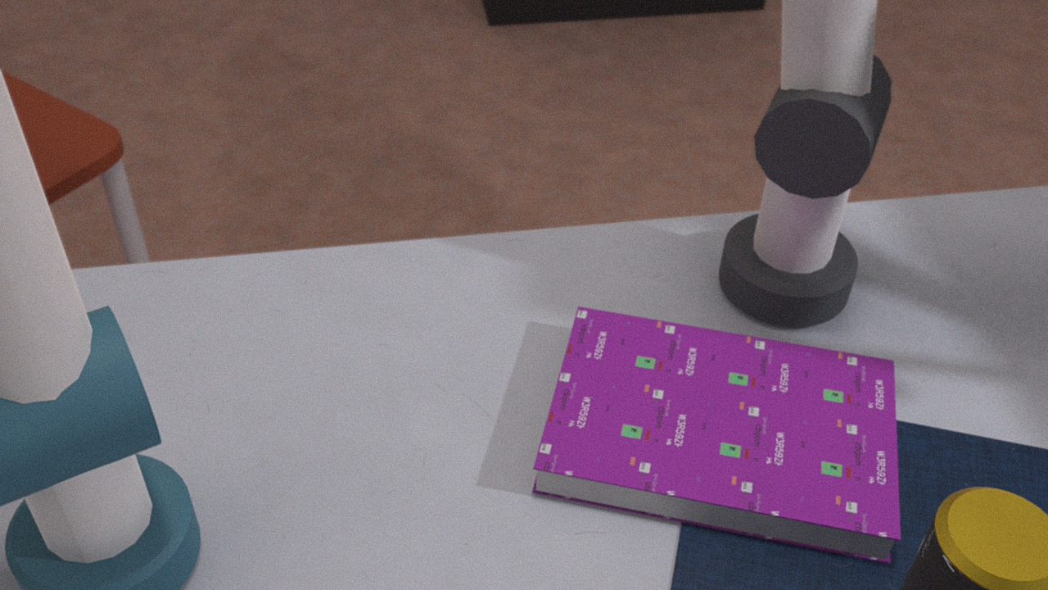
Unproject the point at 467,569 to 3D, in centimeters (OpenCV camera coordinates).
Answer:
(-3.0, 14.7, 58.2)

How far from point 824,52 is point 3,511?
1.714ft

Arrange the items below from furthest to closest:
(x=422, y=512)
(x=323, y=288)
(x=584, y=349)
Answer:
(x=323, y=288)
(x=584, y=349)
(x=422, y=512)

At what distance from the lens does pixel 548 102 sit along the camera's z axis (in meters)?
2.15

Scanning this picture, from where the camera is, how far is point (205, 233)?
1.83m

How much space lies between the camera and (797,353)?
67.4 centimetres

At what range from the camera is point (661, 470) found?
1.981 feet

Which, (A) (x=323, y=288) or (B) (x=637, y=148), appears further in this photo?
(B) (x=637, y=148)

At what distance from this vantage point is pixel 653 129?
2094mm

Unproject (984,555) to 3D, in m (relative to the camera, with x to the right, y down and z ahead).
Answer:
(0.185, 0.105, 0.435)

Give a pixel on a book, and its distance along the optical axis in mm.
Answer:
(725,433), 625 mm

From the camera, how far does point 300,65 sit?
223.4 cm

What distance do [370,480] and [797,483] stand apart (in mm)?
240

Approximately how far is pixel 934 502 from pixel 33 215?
1.614 ft

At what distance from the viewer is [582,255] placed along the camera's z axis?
0.77m

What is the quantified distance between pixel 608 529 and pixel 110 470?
263 mm

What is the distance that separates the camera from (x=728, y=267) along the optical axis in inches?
28.66

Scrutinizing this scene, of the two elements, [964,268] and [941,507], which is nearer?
[941,507]
